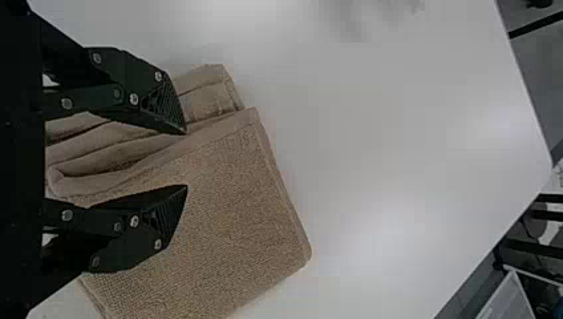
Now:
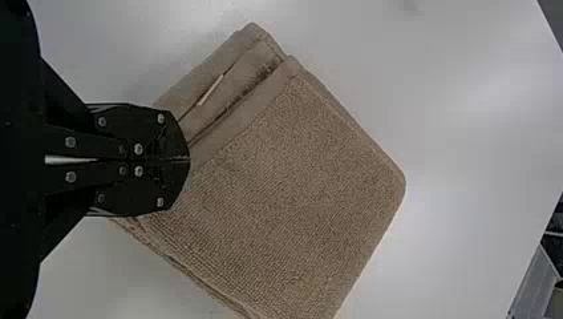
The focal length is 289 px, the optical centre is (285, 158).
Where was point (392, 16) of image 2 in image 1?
[325, 42]
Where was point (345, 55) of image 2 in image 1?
[258, 77]
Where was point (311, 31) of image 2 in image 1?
[222, 49]
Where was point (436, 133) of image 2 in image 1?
[353, 167]
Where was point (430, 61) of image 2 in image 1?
[363, 93]
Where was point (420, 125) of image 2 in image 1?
[334, 157]
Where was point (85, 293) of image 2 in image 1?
out of view
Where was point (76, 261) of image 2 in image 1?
out of view
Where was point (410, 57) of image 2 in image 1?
[338, 87]
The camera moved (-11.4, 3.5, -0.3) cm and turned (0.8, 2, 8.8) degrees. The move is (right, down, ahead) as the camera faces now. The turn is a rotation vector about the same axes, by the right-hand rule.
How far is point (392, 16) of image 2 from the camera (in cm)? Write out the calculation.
In image 1: (325, 42)
Lens distortion: small
Without the rotation = (325, 42) rotated by (-0.8, -2, -8.8) degrees = (297, 43)
Disparity in x = 297 − 392 = -95 px
Pixels from centre = 297 − 285 = 12 px
Depth = (focal length × move right − pixels from centre × move ahead) / disparity = (289 × (-11.4) − 12 × (-0.3)) / (-95) = (-3294.6 − (-3.6)) / (-95) = -3291 / (-95) = 34.6 cm
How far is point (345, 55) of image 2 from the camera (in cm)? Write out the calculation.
In image 1: (258, 77)
Lens distortion: small
Without the rotation = (258, 77) rotated by (-0.8, -2, -8.8) degrees = (236, 87)
Disparity in x = 236 − 345 = -109 px
Pixels from centre = 236 − 285 = -49 px
Depth = (focal length × move right − pixels from centre × move ahead) / disparity = (289 × (-11.4) − (-49) × (-0.3)) / (-109) = (-3294.6 − 14.7) / (-109) = -3309.3 / (-109) = 30.4 cm
